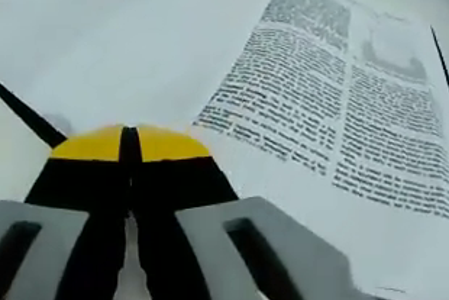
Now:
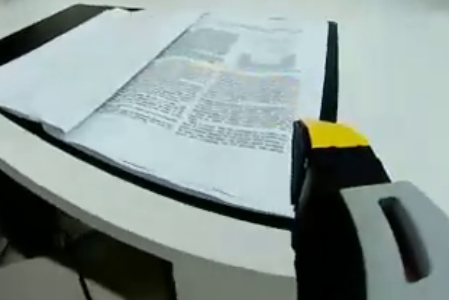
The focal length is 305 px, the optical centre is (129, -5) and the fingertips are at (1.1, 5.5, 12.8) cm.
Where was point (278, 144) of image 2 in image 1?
[448, 206]
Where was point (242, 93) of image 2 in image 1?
[389, 110]
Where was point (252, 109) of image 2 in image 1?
[410, 142]
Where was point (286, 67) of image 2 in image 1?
[417, 75]
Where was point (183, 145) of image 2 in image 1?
[352, 208]
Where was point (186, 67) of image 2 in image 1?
[306, 48]
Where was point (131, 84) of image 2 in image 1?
[240, 69]
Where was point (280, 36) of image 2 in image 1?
[392, 25]
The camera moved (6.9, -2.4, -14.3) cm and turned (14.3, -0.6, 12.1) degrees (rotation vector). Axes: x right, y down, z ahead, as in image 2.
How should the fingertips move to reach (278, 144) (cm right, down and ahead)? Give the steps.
In image 1: (448, 206)
Lens distortion: too large to triangulate
Estimated depth ~ 17.4 cm
Right of the camera ~ 10.3 cm
Down from the camera ~ 10.3 cm
From the fingertips = (right, down, depth) - fingertips = (10.3, 10.3, 17.4) - (1.1, 5.5, 12.8) = (9.2, 4.8, 4.6) cm
Between the fingers? no
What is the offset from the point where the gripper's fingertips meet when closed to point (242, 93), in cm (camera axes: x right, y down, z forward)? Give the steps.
In image 1: (389, 110)
Lens distortion: too large to triangulate
Estimated depth ~ 24.4 cm
Right of the camera ~ 9.9 cm
Down from the camera ~ 8.6 cm
From the fingertips = (right, down, depth) - fingertips = (9.9, 8.6, 24.4) - (1.1, 5.5, 12.8) = (8.8, 3.1, 11.6) cm
Between the fingers? no
